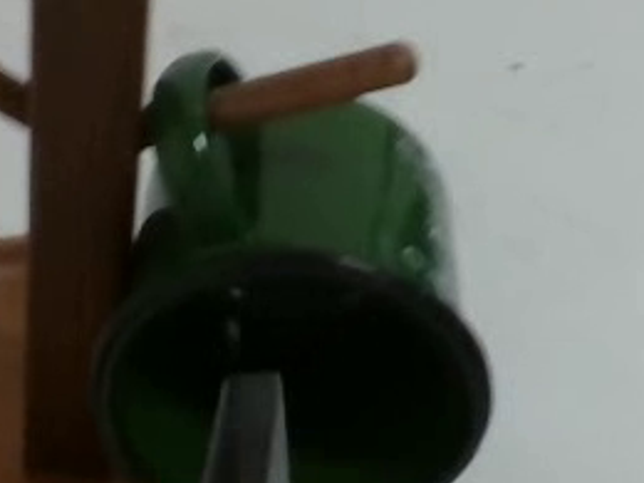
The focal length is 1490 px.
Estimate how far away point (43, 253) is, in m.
0.331
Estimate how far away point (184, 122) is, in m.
0.310
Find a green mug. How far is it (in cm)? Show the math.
Location: (291, 253)
Endpoints: (132, 266), (474, 338)
Apparent span = √((474 − 132)² + (338 − 266)²) = 349 px
Real span ≈ 7.7 cm
Depth = focal length × real span / apparent span = 1490 × 7.7 / 349 = 32.9 cm
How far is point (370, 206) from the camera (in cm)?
32.9
